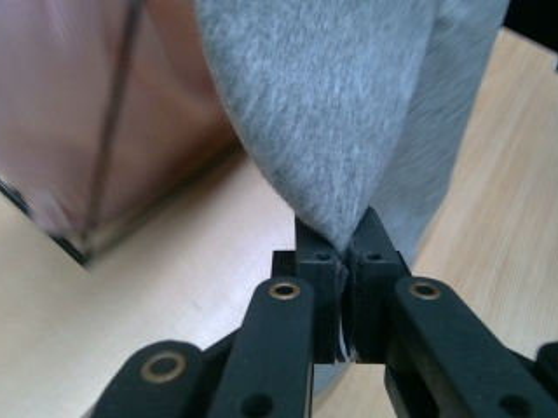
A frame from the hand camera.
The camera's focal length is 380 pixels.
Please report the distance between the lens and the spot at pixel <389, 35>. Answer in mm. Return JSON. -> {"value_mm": 91}
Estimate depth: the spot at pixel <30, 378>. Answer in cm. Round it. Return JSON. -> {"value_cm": 18}
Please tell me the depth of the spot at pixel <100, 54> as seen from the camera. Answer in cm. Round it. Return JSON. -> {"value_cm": 15}
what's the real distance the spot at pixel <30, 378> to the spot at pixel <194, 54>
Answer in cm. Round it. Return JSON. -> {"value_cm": 17}
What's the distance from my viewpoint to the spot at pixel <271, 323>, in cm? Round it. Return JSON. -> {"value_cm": 6}
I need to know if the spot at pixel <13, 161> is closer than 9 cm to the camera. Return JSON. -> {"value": false}
